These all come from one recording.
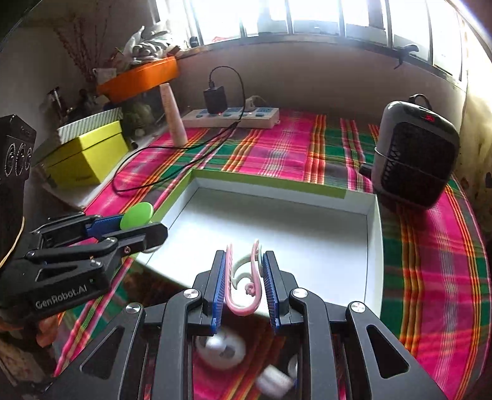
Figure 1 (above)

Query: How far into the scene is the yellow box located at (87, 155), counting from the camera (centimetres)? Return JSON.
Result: {"estimate_cm": 31.5}
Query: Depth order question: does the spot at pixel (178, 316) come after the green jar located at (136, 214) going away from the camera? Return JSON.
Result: {"estimate": false}
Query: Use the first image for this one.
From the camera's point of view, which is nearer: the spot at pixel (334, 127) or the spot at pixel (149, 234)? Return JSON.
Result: {"estimate": "spot at pixel (149, 234)"}
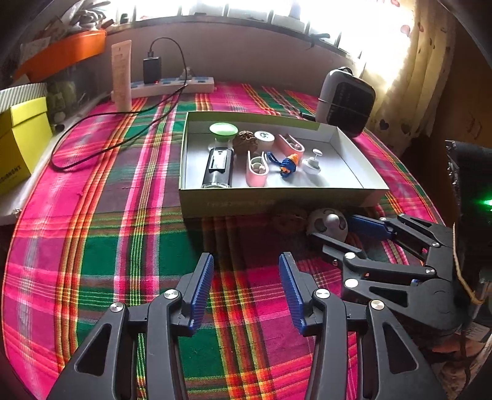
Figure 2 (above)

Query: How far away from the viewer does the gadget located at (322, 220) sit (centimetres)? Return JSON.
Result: {"estimate_cm": 15.8}
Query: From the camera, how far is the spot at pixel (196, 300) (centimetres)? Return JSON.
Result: {"estimate_cm": 7.7}
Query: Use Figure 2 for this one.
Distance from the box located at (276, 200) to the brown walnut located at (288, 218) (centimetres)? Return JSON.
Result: {"estimate_cm": 1.9}
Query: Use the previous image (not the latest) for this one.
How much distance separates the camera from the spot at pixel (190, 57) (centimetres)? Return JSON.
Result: {"estimate_cm": 47.7}
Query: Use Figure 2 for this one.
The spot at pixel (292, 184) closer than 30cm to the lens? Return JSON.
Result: {"estimate": true}
